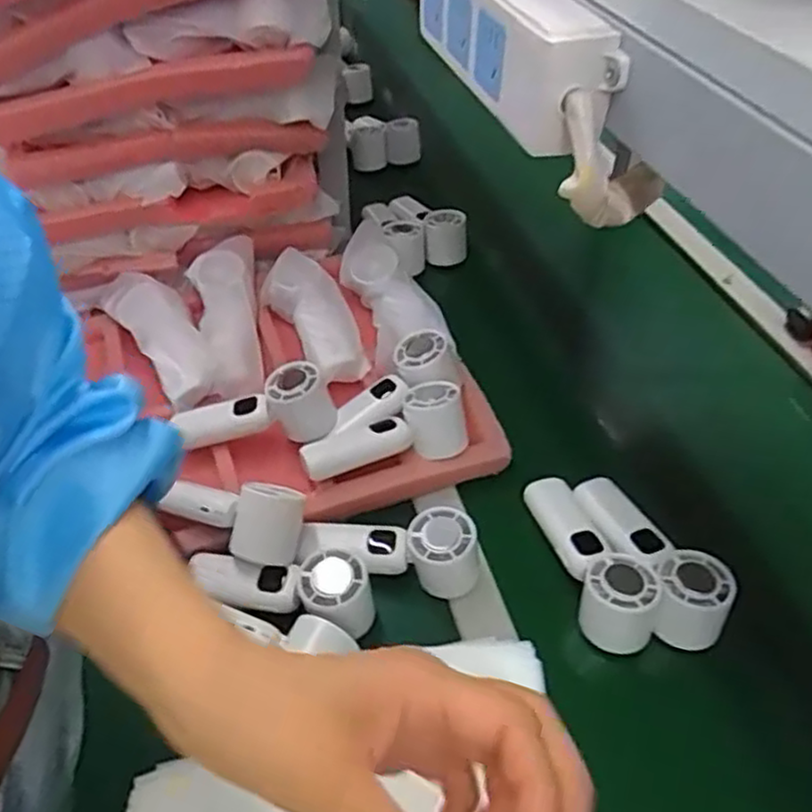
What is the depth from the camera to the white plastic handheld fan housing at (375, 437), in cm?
65.1
